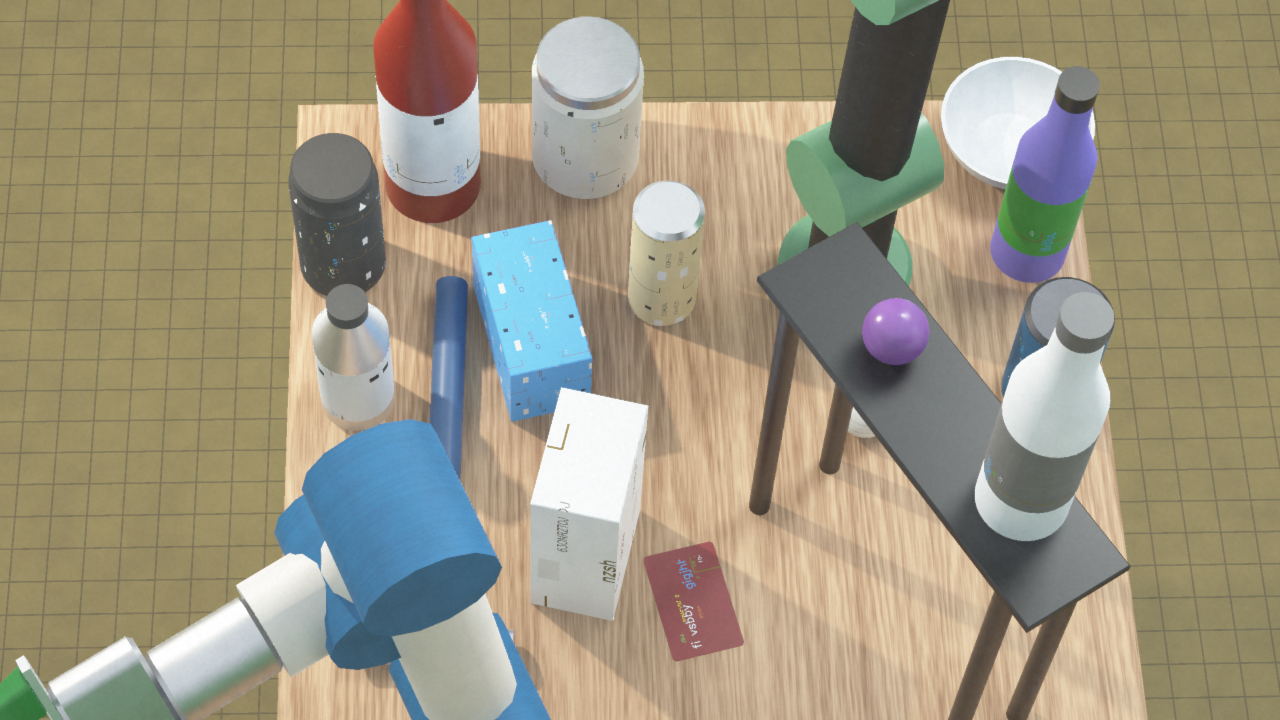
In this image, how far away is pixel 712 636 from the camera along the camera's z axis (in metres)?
2.002

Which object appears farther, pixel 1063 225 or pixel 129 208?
pixel 129 208

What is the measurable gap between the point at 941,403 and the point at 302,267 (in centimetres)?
58.5

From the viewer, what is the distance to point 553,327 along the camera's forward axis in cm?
203.9

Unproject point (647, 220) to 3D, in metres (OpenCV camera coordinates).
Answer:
(0.005, -0.102, 2.016)

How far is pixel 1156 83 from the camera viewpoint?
3203mm

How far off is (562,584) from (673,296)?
0.252m

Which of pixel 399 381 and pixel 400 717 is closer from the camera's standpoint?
pixel 400 717

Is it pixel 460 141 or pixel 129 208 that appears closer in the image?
pixel 460 141

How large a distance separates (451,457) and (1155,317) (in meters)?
1.242

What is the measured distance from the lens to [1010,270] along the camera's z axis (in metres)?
2.151

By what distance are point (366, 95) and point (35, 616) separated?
0.724m

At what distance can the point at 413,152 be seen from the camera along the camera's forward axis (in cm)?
207.9

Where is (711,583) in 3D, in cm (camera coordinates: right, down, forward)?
(5.3, 16.5, 202.3)

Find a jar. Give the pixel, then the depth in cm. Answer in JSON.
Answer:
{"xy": [586, 107], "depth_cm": 206.7}

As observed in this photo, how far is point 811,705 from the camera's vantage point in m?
1.980

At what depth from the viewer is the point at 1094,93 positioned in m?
1.966

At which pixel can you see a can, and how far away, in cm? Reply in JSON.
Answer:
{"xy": [665, 252], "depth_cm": 202.6}

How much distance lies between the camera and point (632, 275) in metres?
2.087
